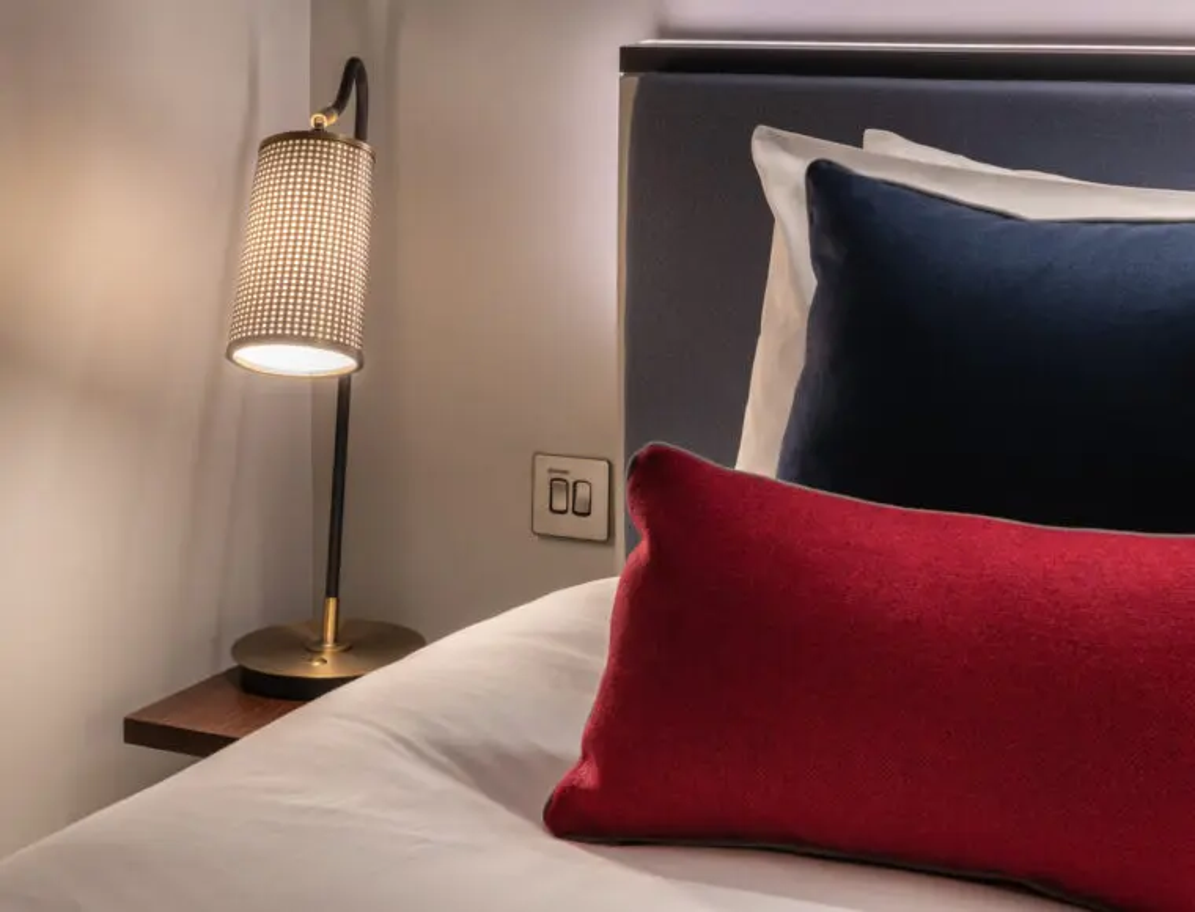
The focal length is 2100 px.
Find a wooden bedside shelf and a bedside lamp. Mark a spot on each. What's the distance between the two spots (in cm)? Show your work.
Wooden bedside shelf: at (203, 717), depth ≈ 194.6 cm
Bedside lamp: at (313, 340), depth ≈ 187.1 cm
Difference in the image plane ≈ 36.3 cm
Depth difference = 194.6 − 187.1 = 7.5 cm
Distance = √(difference in the image plane² + depth difference²) = √(36.3² + 7.5²) = 37.1 cm
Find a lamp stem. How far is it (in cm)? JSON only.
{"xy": [343, 382], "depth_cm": 203.3}
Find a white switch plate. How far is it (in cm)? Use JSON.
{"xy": [573, 480], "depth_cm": 213.9}
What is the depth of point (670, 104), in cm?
196.3
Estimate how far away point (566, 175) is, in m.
2.105
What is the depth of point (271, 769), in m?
1.402
